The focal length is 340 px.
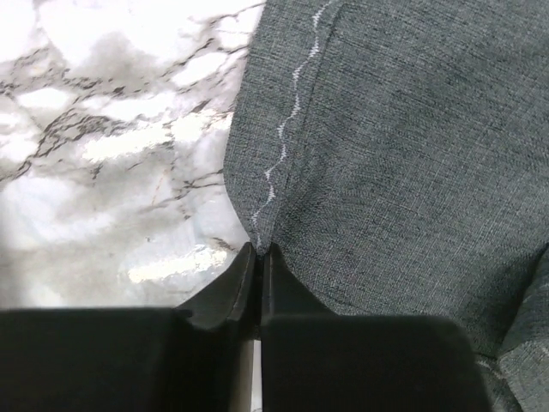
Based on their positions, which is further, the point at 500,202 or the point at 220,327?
the point at 500,202

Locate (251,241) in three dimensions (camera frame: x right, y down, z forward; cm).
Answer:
(-1.0, 1.3, 14.0)

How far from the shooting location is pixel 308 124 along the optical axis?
136 millimetres

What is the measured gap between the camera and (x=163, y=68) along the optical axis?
136 millimetres

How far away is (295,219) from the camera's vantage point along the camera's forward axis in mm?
146

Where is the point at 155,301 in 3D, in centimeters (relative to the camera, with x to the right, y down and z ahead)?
(-5.8, 4.4, 16.1)

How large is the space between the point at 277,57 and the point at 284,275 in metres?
0.085

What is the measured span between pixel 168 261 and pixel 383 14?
0.137 meters

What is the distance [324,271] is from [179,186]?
0.075 meters

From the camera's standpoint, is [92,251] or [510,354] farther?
[92,251]

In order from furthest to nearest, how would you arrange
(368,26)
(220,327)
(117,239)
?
(117,239) > (368,26) > (220,327)

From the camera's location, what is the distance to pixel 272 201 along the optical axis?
14.1cm

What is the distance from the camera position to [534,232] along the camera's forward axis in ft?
0.469

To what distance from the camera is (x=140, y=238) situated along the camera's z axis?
153 millimetres

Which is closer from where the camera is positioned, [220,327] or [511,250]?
[220,327]

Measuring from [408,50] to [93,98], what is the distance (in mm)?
129

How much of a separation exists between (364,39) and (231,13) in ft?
0.175

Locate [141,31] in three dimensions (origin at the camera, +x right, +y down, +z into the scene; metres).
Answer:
(-0.054, -0.071, 0.133)

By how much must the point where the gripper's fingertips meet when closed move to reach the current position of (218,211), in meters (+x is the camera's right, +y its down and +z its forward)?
(-0.020, -0.018, 0.000)

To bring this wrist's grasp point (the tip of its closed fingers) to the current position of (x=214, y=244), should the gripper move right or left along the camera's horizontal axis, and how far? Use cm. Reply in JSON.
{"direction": "left", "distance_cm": 2.2}

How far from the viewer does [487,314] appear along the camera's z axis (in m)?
0.152

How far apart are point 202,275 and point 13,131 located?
103 millimetres

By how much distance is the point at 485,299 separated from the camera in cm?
15.0

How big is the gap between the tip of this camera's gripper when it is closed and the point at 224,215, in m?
0.023

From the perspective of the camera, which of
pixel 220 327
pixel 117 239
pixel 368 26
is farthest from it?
pixel 117 239

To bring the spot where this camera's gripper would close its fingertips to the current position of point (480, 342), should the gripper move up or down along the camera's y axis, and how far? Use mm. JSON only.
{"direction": "down", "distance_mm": 43}

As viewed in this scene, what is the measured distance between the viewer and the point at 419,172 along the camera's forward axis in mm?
141
